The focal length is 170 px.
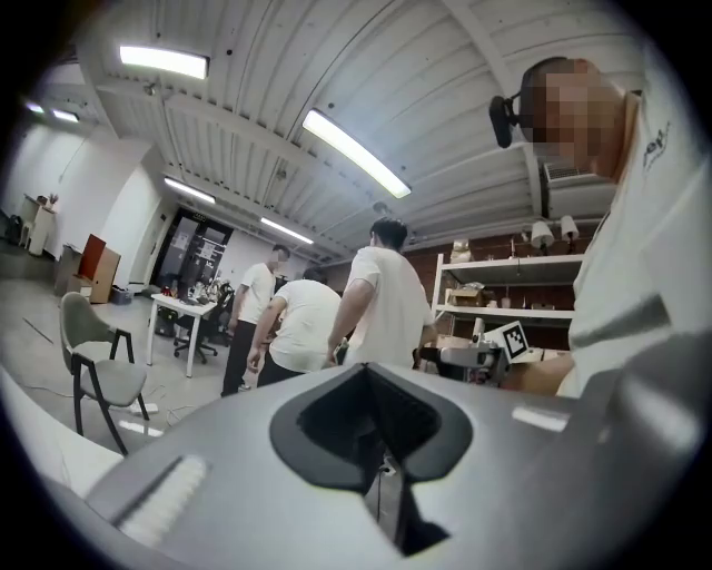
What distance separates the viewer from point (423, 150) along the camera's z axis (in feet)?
4.706

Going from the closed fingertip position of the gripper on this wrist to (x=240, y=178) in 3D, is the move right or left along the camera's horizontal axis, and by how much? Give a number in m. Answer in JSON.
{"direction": "left", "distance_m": 2.183}

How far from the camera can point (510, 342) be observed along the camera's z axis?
226 mm

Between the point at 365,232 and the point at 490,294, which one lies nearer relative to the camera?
the point at 490,294

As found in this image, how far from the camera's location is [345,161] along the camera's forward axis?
1839 mm

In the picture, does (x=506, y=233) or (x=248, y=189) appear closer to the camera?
(x=506, y=233)

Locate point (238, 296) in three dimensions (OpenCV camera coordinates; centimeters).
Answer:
(-119.6, 14.6, 143.7)

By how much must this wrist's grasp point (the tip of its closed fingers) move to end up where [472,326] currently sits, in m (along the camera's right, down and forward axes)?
(1.401, 0.514, 1.746)

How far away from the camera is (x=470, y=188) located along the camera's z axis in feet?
5.576

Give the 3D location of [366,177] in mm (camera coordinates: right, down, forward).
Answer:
(81, -1389, 2025)

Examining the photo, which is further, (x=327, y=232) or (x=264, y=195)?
(x=327, y=232)

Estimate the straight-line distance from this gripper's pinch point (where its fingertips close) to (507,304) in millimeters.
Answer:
1608

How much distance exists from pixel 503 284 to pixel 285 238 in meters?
4.890

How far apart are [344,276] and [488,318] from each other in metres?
3.699

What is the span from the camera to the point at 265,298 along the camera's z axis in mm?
1620

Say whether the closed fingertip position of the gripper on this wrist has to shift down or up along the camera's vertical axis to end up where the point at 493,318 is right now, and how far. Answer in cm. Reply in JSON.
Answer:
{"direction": "down", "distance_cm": 31.6}

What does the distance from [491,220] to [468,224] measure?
0.350 m

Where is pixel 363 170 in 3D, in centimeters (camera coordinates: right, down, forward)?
(3.6, -142.6, 192.8)

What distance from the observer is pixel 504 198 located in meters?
1.596

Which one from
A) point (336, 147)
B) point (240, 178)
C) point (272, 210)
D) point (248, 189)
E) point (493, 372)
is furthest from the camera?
point (272, 210)

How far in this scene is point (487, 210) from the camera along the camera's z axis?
1.912 metres

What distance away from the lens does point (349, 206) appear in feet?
9.003

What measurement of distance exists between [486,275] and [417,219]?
1.525 metres

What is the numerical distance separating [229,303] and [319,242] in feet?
8.450

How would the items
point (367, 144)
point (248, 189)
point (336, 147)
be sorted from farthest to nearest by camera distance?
1. point (248, 189)
2. point (367, 144)
3. point (336, 147)

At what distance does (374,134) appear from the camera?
4.540 feet

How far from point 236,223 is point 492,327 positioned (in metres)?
5.693
